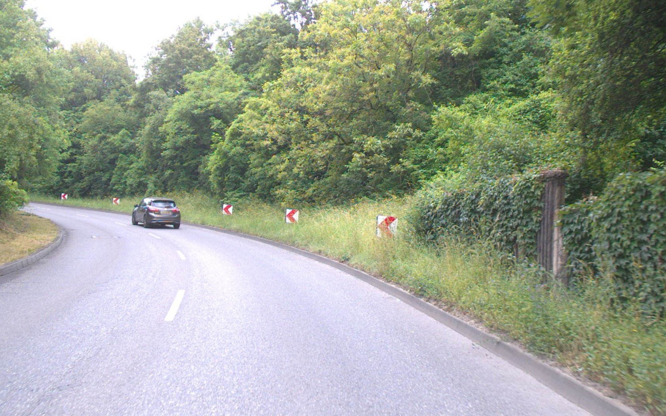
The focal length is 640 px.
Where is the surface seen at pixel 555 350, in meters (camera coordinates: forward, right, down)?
(5.92, 2.07, 1.27)

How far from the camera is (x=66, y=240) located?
23384 mm

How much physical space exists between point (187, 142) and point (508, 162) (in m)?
39.4

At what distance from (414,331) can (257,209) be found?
2632 cm

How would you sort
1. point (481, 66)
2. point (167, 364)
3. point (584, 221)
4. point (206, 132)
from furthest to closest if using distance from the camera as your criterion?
1. point (206, 132)
2. point (481, 66)
3. point (584, 221)
4. point (167, 364)

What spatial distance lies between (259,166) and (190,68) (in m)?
22.1

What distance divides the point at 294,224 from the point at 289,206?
9.26m

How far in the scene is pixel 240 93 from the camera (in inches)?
1764

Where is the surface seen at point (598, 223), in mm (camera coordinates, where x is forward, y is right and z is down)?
(7373, 3092, 173)

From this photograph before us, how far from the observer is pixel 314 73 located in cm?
3073

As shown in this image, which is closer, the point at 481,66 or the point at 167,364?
the point at 167,364

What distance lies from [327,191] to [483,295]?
22591 mm

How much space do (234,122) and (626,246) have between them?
34983mm

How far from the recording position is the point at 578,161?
10147 millimetres

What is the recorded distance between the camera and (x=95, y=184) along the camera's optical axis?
57.6 meters

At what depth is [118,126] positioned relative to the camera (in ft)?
188

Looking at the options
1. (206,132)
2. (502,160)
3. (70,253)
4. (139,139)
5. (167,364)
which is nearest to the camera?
(167,364)

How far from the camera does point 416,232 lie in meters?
13.7

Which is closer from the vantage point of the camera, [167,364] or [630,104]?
[167,364]

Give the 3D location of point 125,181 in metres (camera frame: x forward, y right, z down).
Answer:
(54.68, -17.84, -2.15)

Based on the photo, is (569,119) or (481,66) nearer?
(569,119)

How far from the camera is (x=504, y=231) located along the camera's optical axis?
1012cm

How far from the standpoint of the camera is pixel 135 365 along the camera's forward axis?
20.2ft
